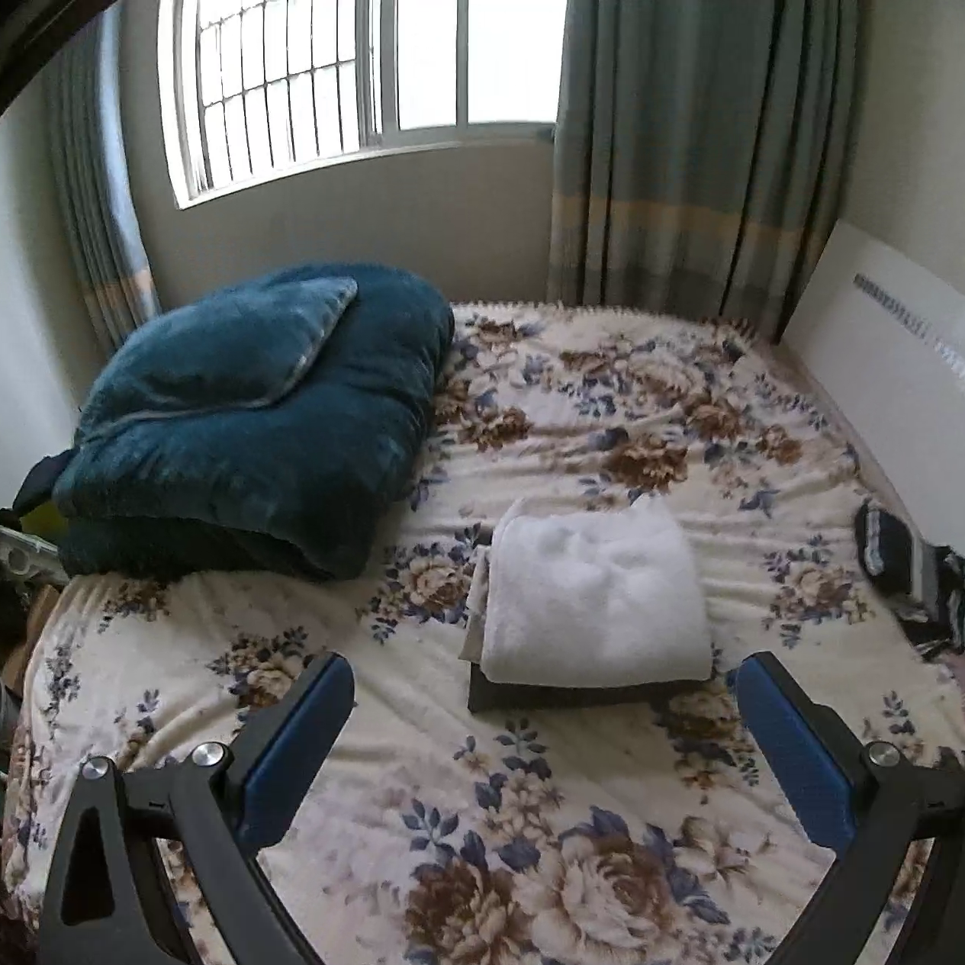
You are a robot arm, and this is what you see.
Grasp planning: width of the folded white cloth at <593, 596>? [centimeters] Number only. 23.3
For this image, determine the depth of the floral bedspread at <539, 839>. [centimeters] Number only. 41.4
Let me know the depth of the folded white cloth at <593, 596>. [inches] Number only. 19.0
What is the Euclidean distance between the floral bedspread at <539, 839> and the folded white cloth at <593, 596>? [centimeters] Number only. 27.8
